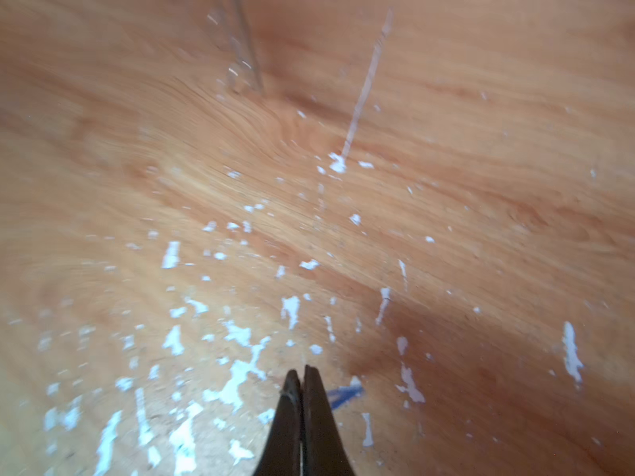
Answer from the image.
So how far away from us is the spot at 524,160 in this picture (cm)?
20.0 centimetres.
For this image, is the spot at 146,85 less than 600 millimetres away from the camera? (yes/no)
yes
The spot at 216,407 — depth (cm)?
Depth: 15.9 centimetres.
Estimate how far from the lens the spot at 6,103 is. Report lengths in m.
Looks like 0.261 metres.
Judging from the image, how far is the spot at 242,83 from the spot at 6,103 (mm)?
Best guess: 261 millimetres.
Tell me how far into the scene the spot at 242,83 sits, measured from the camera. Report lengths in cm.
It's about 24.5 centimetres away.
